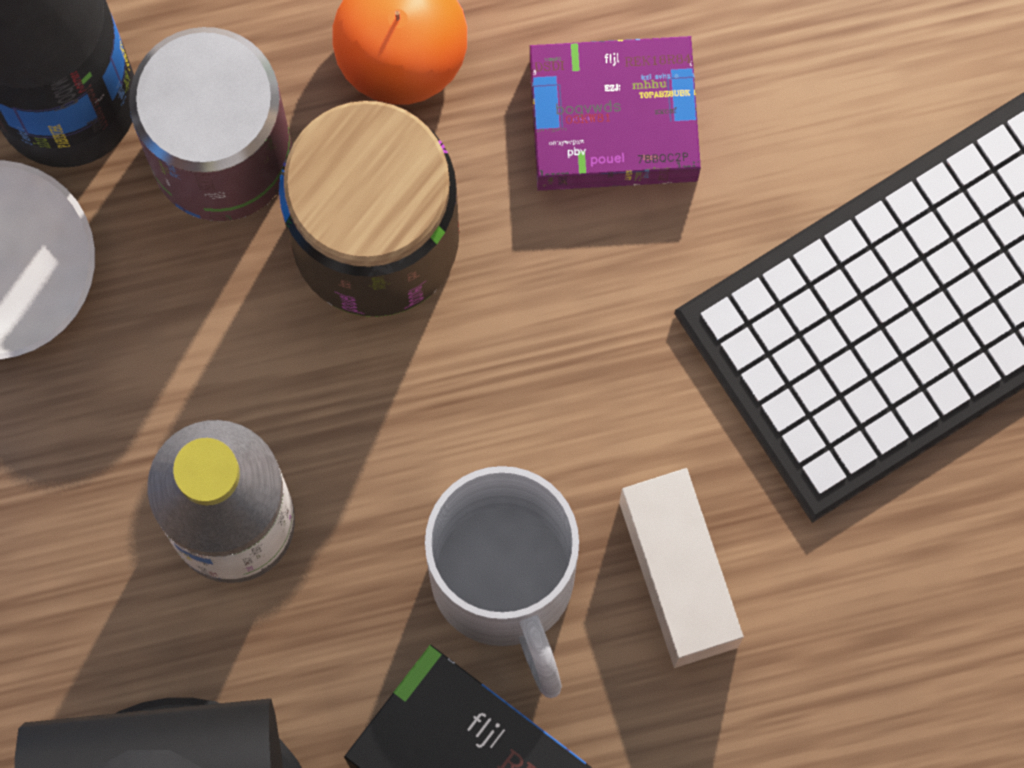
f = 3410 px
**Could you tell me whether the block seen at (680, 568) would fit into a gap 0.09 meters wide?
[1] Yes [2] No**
[1] Yes

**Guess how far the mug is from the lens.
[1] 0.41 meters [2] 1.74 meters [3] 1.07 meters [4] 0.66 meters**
[2] 1.74 meters

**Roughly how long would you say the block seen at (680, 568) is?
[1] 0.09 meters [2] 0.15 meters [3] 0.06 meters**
[1] 0.09 meters

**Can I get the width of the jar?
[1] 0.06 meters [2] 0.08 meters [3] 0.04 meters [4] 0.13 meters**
[2] 0.08 meters

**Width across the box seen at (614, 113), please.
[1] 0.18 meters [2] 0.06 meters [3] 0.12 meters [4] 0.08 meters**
[4] 0.08 meters

